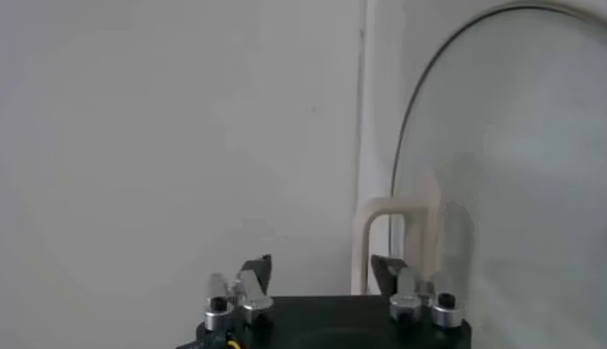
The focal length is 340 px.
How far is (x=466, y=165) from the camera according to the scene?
210 mm

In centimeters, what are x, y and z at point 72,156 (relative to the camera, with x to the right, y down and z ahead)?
(-34.7, -2.7, 51.2)

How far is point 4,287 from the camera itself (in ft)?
1.827

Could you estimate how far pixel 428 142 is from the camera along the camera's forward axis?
0.267 m

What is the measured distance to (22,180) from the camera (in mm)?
516

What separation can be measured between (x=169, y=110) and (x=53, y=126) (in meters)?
0.172

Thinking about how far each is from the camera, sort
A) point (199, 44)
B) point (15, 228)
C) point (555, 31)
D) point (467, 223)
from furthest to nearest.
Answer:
1. point (15, 228)
2. point (199, 44)
3. point (467, 223)
4. point (555, 31)

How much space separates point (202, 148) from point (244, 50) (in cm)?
15.7

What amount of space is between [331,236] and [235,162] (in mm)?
199

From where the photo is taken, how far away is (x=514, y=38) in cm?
16.6

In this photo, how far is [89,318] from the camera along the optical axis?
581 millimetres

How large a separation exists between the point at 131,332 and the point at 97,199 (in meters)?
0.249

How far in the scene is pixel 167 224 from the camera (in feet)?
1.798

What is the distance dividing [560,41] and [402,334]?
0.136 metres

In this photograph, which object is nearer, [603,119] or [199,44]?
[603,119]

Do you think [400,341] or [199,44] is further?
[199,44]

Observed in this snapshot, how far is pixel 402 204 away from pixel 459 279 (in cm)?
7.1

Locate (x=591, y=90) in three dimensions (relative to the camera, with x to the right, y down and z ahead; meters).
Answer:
(0.106, -0.031, 0.125)

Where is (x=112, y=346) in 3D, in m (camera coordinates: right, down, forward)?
(-0.341, 0.306, 0.598)

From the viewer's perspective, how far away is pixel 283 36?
0.488 meters

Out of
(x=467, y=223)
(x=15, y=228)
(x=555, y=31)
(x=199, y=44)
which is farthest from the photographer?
(x=15, y=228)

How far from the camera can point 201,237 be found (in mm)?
557

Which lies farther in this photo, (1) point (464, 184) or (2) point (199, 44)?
(2) point (199, 44)
